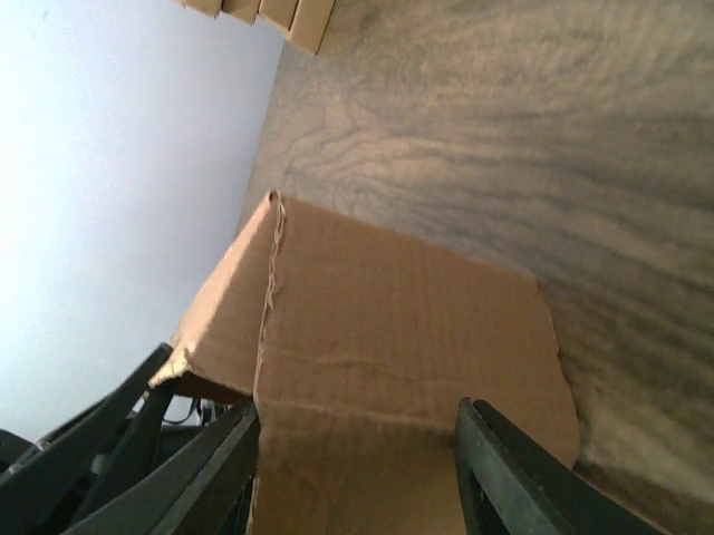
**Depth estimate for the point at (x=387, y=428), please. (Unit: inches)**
3.4

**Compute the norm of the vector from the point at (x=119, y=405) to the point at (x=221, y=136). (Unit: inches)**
23.6

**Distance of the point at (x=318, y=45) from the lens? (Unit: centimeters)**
43.9

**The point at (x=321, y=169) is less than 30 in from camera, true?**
yes

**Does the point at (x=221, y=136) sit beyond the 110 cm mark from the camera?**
no

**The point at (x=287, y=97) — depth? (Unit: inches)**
21.0

